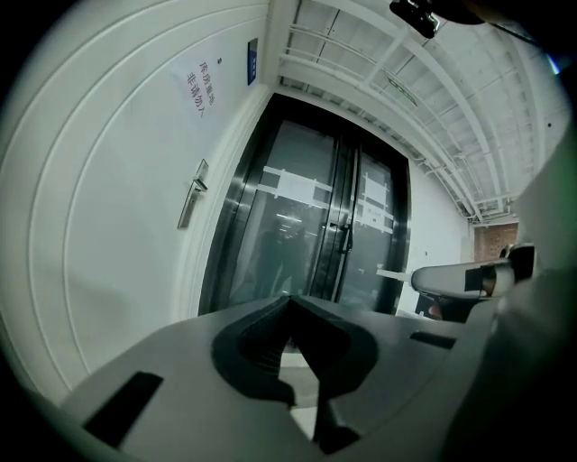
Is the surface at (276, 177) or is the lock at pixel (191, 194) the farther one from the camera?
the surface at (276, 177)
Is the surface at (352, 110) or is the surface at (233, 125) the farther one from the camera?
the surface at (352, 110)
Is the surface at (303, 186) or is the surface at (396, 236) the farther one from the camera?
the surface at (396, 236)
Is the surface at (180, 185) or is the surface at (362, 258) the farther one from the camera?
the surface at (362, 258)
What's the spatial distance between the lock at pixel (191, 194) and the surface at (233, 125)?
47.9 cm
